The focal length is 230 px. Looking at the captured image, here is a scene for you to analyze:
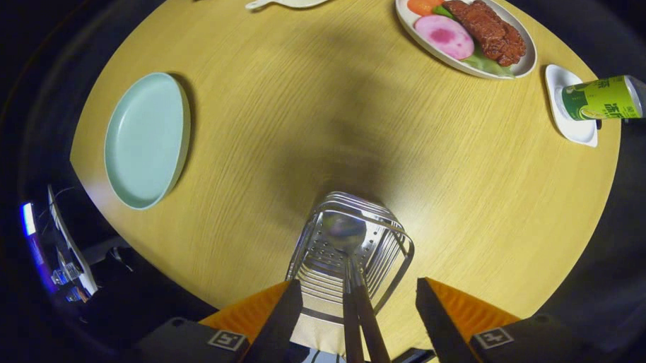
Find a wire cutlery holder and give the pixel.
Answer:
(349,248)

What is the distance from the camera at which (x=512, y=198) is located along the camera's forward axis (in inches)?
8.18

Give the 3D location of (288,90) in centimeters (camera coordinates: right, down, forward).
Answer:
(-4.2, -11.5, 23.6)

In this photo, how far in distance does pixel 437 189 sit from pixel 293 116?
0.18m

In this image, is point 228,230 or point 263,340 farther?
point 228,230

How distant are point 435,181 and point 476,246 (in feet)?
0.36

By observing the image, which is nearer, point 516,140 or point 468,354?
point 468,354

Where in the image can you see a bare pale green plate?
(146, 139)

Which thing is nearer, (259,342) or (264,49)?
(259,342)

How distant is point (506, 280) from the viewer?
21.8cm

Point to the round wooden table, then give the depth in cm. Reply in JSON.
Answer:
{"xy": [329, 107], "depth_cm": 23.2}

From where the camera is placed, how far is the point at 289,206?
24.7cm

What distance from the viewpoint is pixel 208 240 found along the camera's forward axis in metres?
0.27

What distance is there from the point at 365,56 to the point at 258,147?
0.16 m

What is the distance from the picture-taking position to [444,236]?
225 millimetres

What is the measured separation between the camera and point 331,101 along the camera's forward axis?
231 mm

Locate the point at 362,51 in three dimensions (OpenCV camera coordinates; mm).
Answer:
(37, -169, 221)

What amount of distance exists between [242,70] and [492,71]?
292 millimetres

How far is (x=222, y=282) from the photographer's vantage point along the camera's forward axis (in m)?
0.27

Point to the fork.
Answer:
(371, 325)

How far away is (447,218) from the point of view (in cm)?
22.3

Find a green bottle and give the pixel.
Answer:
(608, 98)
